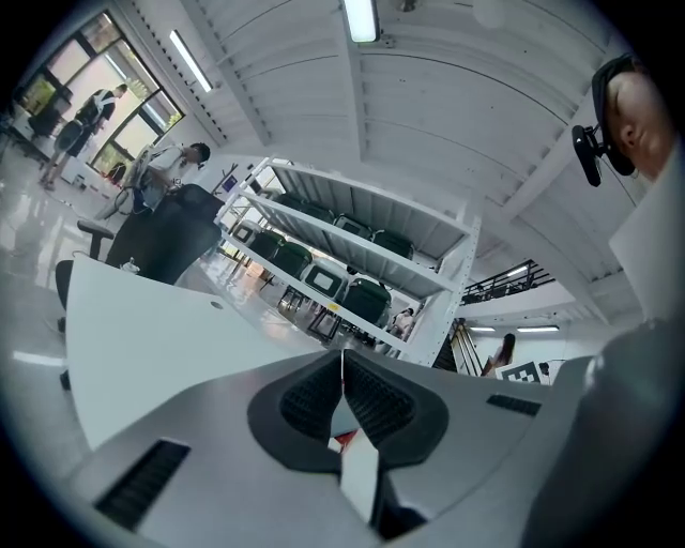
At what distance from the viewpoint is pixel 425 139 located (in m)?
1.42

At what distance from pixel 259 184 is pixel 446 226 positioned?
6.26m

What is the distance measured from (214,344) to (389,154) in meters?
2.52

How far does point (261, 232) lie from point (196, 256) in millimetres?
705

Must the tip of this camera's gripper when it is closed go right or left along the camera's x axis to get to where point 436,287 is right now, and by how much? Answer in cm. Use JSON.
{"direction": "right", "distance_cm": 63.1}

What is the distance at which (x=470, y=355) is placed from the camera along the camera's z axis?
368.0 centimetres

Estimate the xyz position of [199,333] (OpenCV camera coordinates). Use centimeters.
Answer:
(-42.5, 18.2, 36.5)

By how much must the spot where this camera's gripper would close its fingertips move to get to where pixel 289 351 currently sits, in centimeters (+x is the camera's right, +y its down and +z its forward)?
(-35.1, 44.9, 81.6)

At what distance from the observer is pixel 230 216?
15.894 ft

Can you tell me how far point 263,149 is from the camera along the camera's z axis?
2.68 metres

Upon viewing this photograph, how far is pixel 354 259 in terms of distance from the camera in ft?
4.87

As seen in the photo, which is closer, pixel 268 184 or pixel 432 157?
pixel 432 157

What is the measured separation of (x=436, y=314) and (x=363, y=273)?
79.1 centimetres

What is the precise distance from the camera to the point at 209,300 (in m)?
0.59

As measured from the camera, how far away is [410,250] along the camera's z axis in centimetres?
112.0

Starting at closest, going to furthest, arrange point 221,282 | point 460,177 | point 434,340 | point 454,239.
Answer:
1. point 434,340
2. point 454,239
3. point 221,282
4. point 460,177

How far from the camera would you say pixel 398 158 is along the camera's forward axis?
1858 millimetres

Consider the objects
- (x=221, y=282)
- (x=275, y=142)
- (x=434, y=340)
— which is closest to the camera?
(x=434, y=340)

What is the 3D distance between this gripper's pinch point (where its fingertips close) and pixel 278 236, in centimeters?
143.3

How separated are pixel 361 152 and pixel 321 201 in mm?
944

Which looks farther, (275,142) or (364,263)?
(275,142)

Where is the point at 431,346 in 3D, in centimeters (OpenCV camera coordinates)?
(47.9, 41.1, 78.2)

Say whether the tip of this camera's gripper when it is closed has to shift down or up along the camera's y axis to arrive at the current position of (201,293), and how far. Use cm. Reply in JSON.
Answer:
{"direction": "down", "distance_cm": 4.6}

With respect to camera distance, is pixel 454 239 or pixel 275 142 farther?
pixel 275 142

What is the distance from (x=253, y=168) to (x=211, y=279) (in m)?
4.92

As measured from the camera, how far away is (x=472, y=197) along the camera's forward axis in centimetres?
158.1

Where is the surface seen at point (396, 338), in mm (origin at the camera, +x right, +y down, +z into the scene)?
(278, 360, 808)
